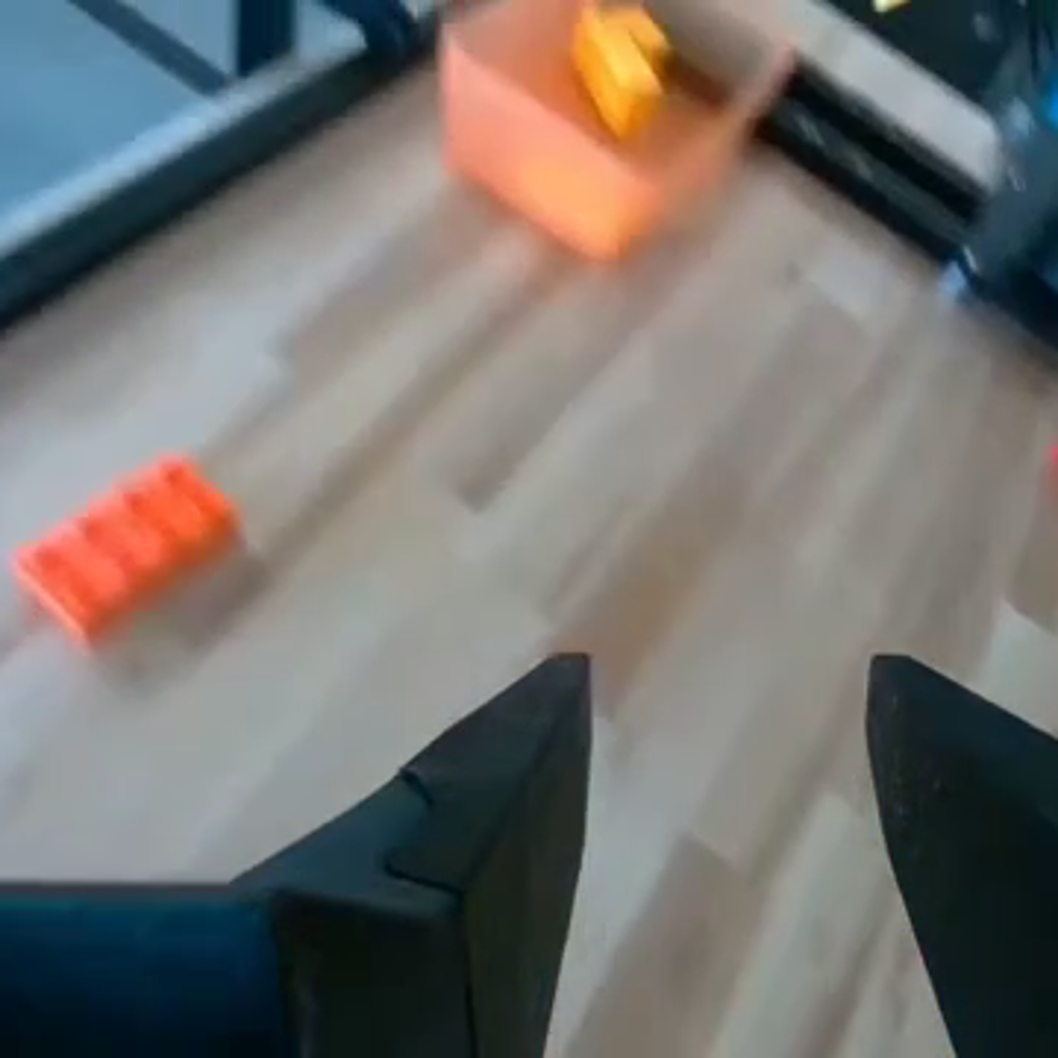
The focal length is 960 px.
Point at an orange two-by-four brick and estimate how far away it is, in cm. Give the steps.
Pixel: (154, 530)
Edge pixels: (97, 501), (159, 591)
Apparent size = √((159 − 97)² + (591 − 501)²) = 109 px
Actual size ≈ 3.6 cm
Distance from the camera = focal length × actual size / apparent size = 960 × 3.6 / 109 = 31.7 cm
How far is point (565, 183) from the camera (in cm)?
46.0
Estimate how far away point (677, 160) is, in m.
0.54
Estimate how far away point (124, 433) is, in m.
0.36
